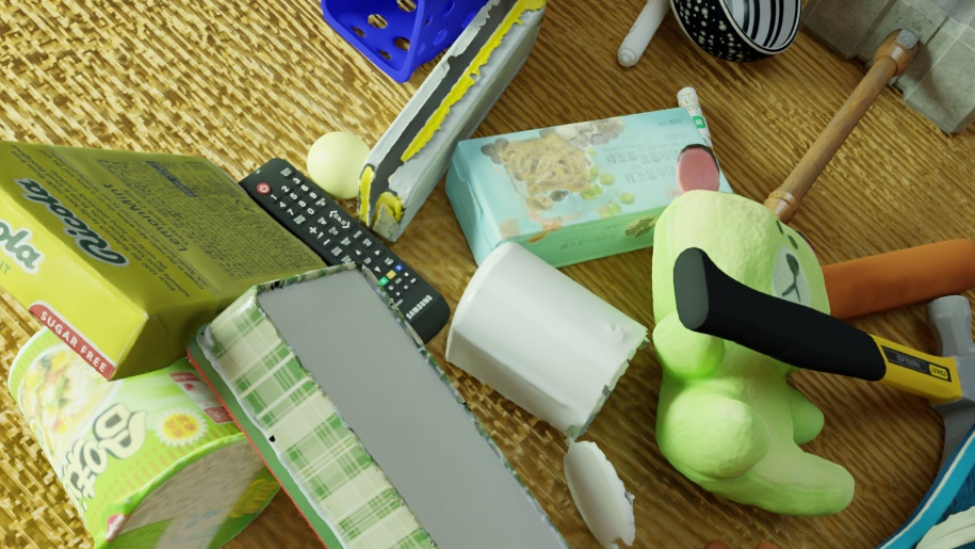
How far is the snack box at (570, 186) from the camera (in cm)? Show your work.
Edges: (454, 215), (722, 171)
True span ~ 17.5 cm
Apparent span = sqrt((722 - 454)**2 + (215 - 171)**2) = 272 px
Focal length ~ 980 px
Distance = focal length * true span / apparent span = 980 * 17.5 / 272 = 63.1 cm
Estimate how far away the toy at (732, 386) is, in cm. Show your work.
Edges: (718, 191), (762, 509)
True span ~ 18.9 cm
Apparent span = sqrt((762 - 718)**2 + (509 - 191)**2) = 321 px
Distance = focal length * true span / apparent span = 980 * 18.9 / 321 = 57.7 cm
